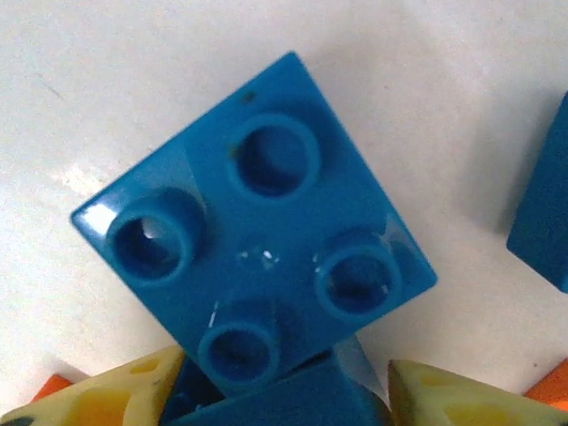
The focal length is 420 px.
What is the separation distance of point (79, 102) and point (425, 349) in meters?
0.090

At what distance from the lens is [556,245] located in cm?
6.8

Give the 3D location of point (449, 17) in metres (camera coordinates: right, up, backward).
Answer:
(0.030, 0.035, -0.075)

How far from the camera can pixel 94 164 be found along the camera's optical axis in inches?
3.31

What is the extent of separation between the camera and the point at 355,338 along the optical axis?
0.090 metres

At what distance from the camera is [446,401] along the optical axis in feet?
0.225

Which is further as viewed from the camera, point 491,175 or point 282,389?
point 491,175

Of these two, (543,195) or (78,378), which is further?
(78,378)

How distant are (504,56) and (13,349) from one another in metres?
0.122

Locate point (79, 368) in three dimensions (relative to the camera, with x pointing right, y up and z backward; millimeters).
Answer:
(-48, -37, -99)

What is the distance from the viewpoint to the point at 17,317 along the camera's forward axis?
0.095 m

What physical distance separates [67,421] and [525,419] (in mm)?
71

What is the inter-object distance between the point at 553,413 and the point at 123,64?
95mm

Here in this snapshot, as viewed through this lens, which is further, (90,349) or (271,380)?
(90,349)

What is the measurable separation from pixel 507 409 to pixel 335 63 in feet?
0.217

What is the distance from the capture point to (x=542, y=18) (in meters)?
0.075

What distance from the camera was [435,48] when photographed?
0.252ft

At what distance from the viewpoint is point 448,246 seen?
0.088 meters

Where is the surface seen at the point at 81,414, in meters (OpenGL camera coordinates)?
(-0.032, -0.032, -0.067)

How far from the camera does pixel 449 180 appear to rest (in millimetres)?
84

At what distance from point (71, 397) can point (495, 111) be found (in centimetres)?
9.2
